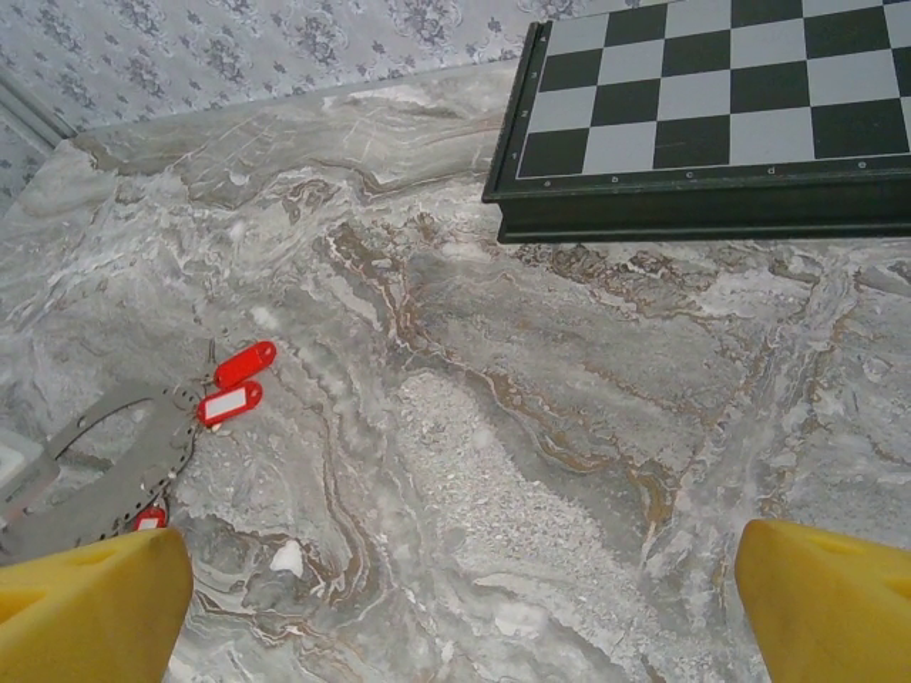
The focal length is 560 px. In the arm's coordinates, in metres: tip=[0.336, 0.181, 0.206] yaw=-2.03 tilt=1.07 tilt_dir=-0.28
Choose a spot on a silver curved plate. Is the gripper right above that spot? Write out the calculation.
Silver curved plate: at (100, 511)
Going straight down, the gripper lands at: (602, 652)
Gap right in the image ≈ -0.314 m
Gap up in the image ≈ 0.095 m
Image right, in the arm's axes = (cos(yaw), sin(yaw)) = (cos(-2.03), sin(-2.03)) = (-0.443, -0.896)
Image up, in the arm's axes = (-sin(yaw), cos(yaw)) = (0.896, -0.443)
Move = gap right × image right + gap up × image up = -0.314 × (-0.443, -0.896) + 0.095 × (0.896, -0.443) = (0.224, 0.239) m
Goal = tip + move = (0.336, 0.181) + (0.224, 0.239) = (0.560, 0.420) m
Length of the move = √(0.224² + 0.239²) = 0.328 m
Lined up (within 0.02 m)? 0.328 ≥ 0.02, so no
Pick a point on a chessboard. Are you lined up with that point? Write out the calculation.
Chessboard: at (691, 120)
Going straight down, the gripper lands at: (602, 652)
Gap right in the image ≈ 0.100 m
Gap up in the image ≈ 0.264 m
Image right, in the arm's axes = (cos(yaw), sin(yaw)) = (cos(-2.03), sin(-2.03)) = (-0.443, -0.896)
Image up, in the arm's axes = (-sin(yaw), cos(yaw)) = (0.896, -0.443)
Move = gap right × image right + gap up × image up = 0.100 × (-0.443, -0.896) + 0.264 × (0.896, -0.443) = (0.192, -0.207) m
Goal = tip + move = (0.336, 0.181) + (0.192, -0.207) = (0.528, -0.026) m
Length of the move = √(0.192² + (-0.207)²) = 0.282 m
Lined up (within 0.02 m)? 0.282 ≥ 0.02, so no
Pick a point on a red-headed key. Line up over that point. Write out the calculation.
Red-headed key: at (254, 359)
Going straight down, the gripper lands at: (602, 652)
Gap right in the image ≈ -0.211 m
Gap up in the image ≈ 0.190 m
Image right, in the arm's axes = (cos(yaw), sin(yaw)) = (cos(-2.03), sin(-2.03)) = (-0.443, -0.896)
Image up, in the arm's axes = (-sin(yaw), cos(yaw)) = (0.896, -0.443)
Move = gap right × image right + gap up × image up = -0.211 × (-0.443, -0.896) + 0.190 × (0.896, -0.443) = (0.264, 0.105) m
Goal = tip + move = (0.336, 0.181) + (0.264, 0.105) = (0.600, 0.286) m
Length of the move = √(0.264² + 0.105²) = 0.284 m
Lined up already (within 0.02 m)? 0.284 ≥ 0.02, so no
